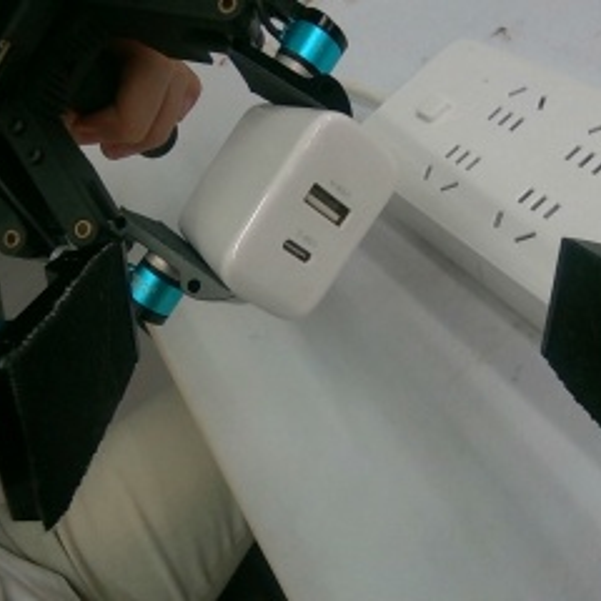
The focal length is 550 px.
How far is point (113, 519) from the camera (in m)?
0.413
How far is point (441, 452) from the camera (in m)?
0.210
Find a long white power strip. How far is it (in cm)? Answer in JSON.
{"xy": [539, 161], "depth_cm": 21.5}
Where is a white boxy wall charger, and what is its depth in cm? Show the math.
Location: (296, 186)
Endpoints: (229, 287), (343, 117)
Size in the image = √((343 - 229)² + (287 - 117)²) = 205 px
Actual size ≈ 4.7 cm
Depth = focal length × actual size / size in the image = 550 × 4.7 / 205 = 12.6 cm
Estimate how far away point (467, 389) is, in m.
0.217
